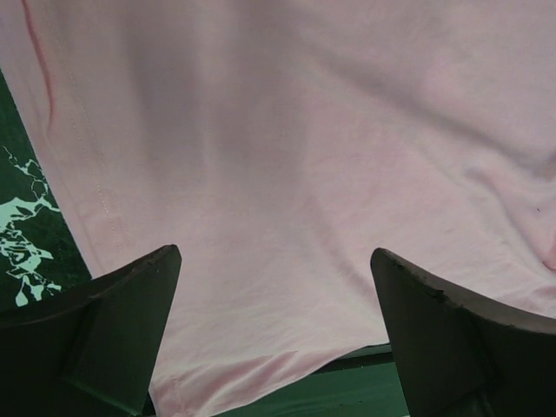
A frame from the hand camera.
what's the forward distance to the pink cloth near (284, 138) from the fingertips along the gripper's pointing direction
Give it in cm. No need to be exact. Don't use digits. -> Eight centimetres.
